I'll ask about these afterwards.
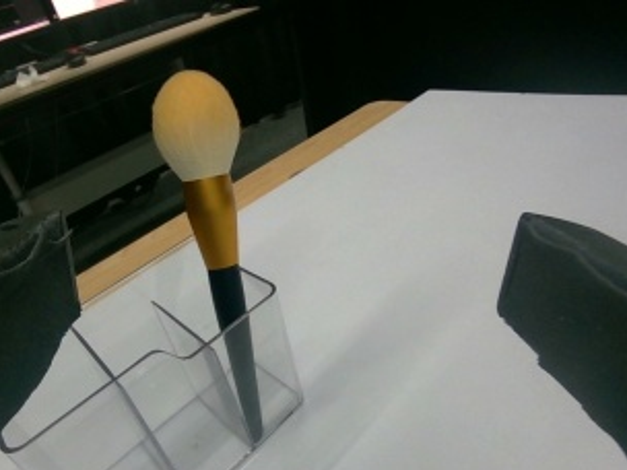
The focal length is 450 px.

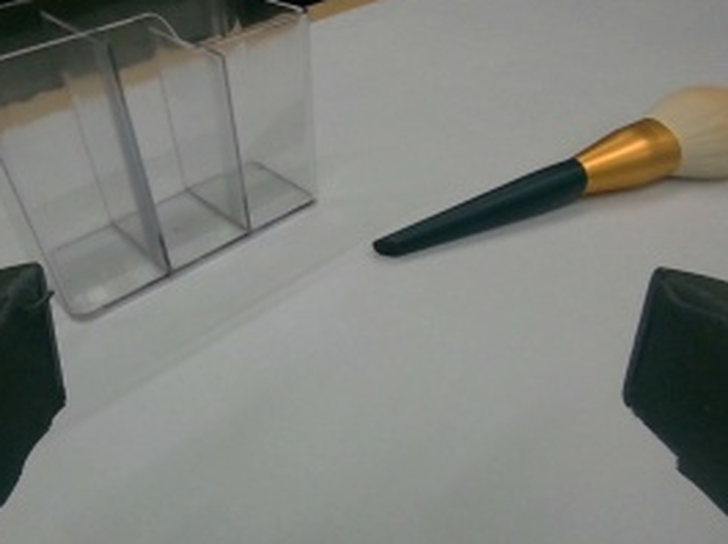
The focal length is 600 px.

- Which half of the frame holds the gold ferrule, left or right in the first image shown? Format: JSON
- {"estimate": "left"}
